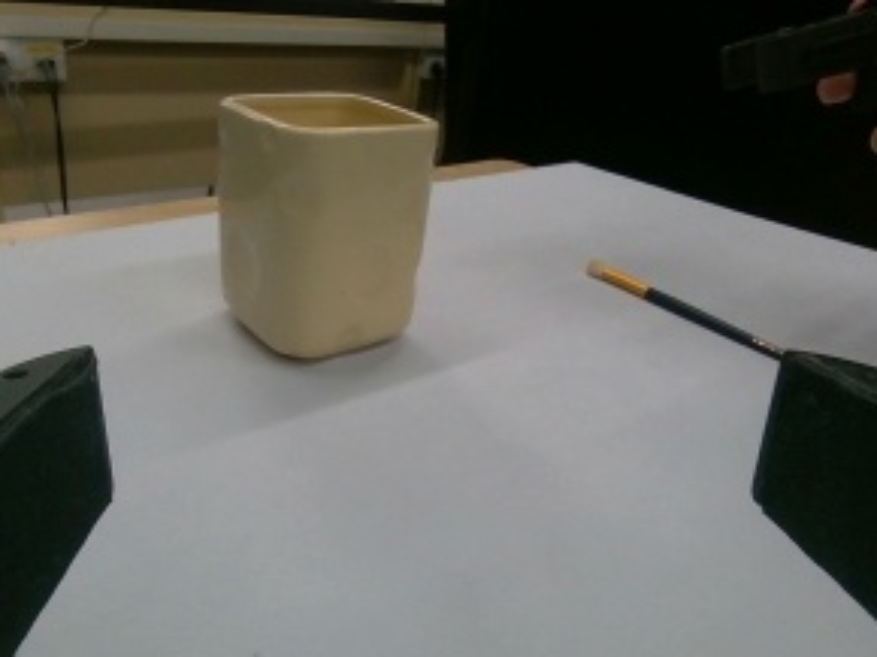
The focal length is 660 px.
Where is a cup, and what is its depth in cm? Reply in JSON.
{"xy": [328, 219], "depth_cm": 28.1}
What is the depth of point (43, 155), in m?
1.50
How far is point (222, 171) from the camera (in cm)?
31.6
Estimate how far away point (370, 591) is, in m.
0.21
